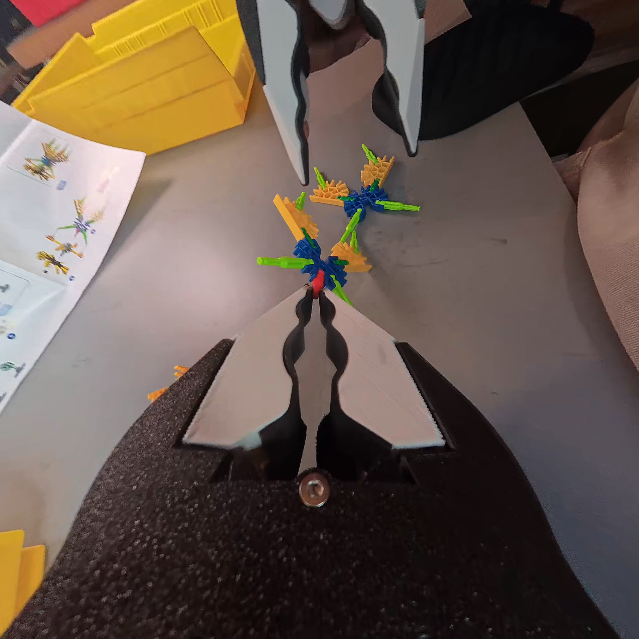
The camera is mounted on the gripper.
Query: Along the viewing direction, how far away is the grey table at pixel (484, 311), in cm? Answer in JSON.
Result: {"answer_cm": 17.1}
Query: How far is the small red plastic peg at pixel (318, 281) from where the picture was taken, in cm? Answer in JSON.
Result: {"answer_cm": 14.9}
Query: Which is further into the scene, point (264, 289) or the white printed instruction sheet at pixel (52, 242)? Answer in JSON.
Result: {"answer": "white printed instruction sheet at pixel (52, 242)"}
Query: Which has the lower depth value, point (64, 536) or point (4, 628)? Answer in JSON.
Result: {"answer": "point (4, 628)"}
